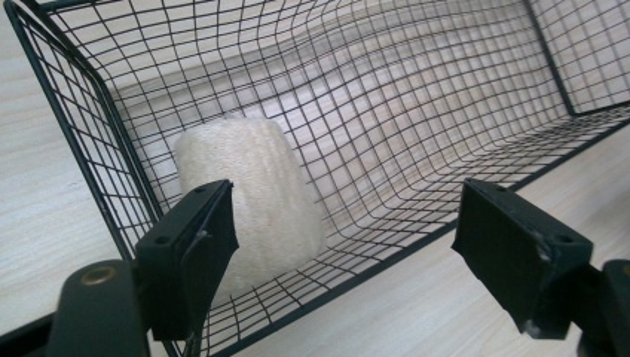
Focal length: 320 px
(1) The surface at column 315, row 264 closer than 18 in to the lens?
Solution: yes
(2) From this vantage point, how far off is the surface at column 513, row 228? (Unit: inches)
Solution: That's 2.9 in.
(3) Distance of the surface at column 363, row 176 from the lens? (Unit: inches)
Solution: 9.1 in from the camera.
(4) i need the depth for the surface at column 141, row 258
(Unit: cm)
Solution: Somewhere near 6.4 cm.
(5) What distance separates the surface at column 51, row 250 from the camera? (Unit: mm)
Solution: About 171 mm.
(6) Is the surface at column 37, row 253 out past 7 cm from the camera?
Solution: yes
